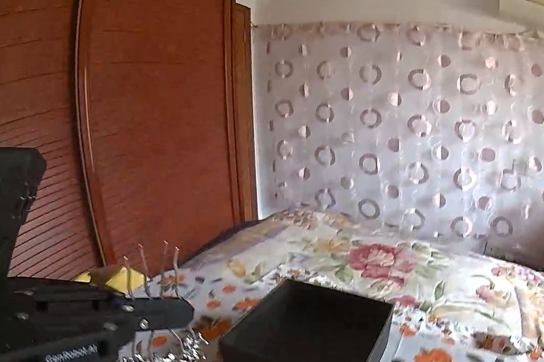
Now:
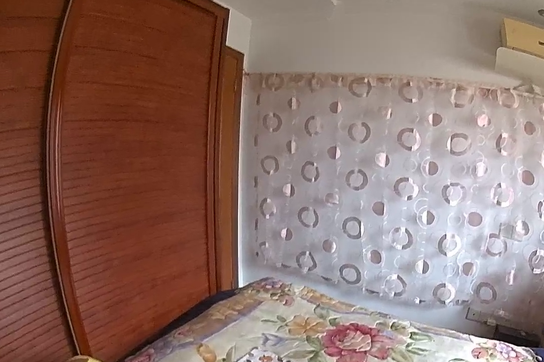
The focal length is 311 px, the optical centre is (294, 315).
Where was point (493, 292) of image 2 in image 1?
[510, 226]
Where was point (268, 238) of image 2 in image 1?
[286, 178]
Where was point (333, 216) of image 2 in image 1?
[349, 154]
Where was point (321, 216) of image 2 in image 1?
[337, 155]
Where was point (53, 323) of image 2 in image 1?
[84, 250]
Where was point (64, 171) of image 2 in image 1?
[93, 107]
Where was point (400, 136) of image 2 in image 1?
[411, 77]
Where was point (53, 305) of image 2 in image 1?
[84, 233]
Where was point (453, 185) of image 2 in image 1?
[465, 122]
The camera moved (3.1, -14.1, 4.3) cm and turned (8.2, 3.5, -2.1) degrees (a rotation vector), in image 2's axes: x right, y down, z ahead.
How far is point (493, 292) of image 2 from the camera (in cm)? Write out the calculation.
Match in image 1: (510, 226)
Lens distortion: too large to triangulate
Estimated depth ~ 168.5 cm
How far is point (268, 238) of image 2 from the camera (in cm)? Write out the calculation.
Match in image 1: (286, 178)
Lens distortion: too large to triangulate
Estimated depth ~ 225.9 cm
